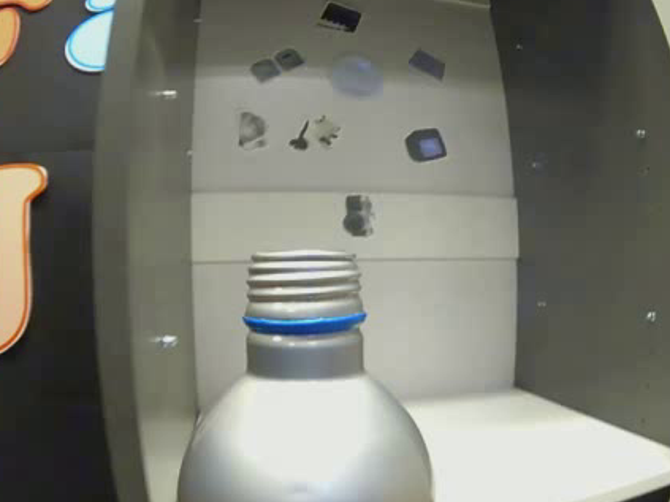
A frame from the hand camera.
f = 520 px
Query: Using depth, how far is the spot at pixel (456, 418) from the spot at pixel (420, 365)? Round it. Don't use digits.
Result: Nine centimetres.
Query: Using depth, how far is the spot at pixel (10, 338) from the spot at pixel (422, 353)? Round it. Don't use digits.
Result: Fifty-six centimetres.
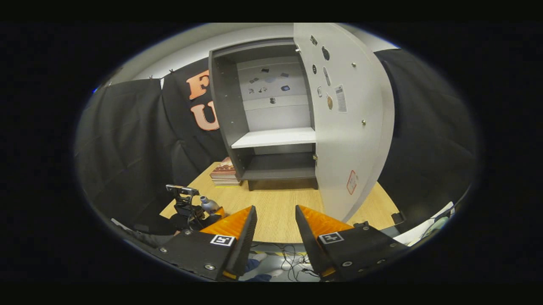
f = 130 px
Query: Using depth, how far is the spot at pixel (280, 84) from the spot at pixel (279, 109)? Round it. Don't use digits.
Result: Twenty centimetres.
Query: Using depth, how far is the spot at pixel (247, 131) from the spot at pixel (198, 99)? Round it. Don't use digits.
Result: Sixty-three centimetres.
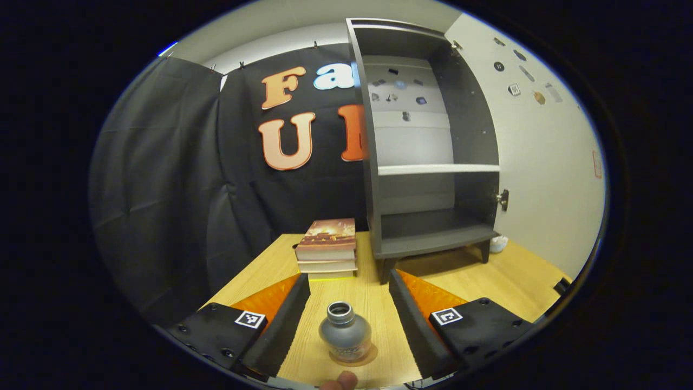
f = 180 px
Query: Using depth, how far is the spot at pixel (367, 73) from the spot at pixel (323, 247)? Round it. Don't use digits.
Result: Seventy-eight centimetres.
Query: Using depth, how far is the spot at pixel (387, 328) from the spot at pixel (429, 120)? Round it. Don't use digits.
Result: Seventy-eight centimetres.
